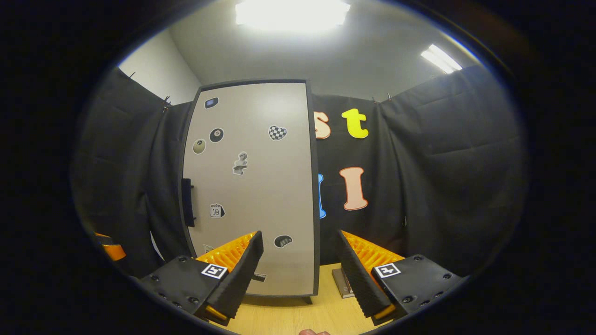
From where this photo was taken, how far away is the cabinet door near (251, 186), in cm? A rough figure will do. Somewhere near 35 cm.
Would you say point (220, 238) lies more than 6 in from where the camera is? Yes.
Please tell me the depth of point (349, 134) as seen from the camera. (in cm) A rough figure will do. Close to 105 cm.
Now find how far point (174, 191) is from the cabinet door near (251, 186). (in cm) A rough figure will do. Roughly 75 cm in a straight line.
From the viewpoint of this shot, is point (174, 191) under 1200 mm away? Yes.
